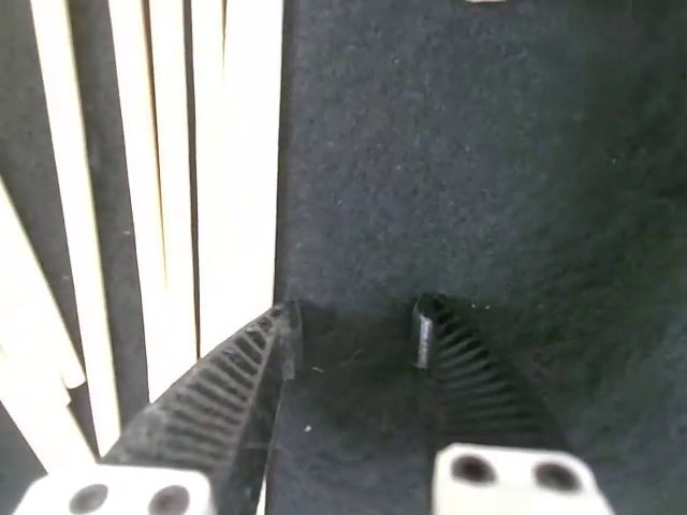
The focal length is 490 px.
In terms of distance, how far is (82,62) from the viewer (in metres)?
0.099

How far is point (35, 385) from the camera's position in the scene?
121 millimetres

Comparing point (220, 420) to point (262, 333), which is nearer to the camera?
point (220, 420)

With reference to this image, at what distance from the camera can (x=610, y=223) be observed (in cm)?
11.3

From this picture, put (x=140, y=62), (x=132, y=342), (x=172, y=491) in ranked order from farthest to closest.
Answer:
(x=132, y=342) → (x=140, y=62) → (x=172, y=491)

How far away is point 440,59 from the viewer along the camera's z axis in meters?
0.100

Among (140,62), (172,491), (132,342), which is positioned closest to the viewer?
(172,491)

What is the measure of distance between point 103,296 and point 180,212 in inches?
1.11

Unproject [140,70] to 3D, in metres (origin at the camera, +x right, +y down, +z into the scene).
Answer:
(-0.040, -0.037, 0.099)

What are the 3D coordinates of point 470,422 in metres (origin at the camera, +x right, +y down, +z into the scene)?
(0.023, 0.030, 0.086)

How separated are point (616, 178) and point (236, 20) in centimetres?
8.8

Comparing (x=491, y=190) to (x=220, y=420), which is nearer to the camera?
(x=220, y=420)

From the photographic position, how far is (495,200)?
0.362ft

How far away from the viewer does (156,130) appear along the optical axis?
0.105 m

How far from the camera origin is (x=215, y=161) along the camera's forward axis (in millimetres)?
106

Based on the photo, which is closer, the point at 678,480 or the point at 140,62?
the point at 140,62

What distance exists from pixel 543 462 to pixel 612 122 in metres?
0.073

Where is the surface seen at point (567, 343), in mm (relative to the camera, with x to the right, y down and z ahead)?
(57, 23, 123)

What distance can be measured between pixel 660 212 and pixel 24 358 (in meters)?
0.154

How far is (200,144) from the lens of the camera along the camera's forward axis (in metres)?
0.105

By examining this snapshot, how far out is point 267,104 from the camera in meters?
0.102

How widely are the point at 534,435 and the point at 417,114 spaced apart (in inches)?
2.59

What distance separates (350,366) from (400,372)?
1.3cm
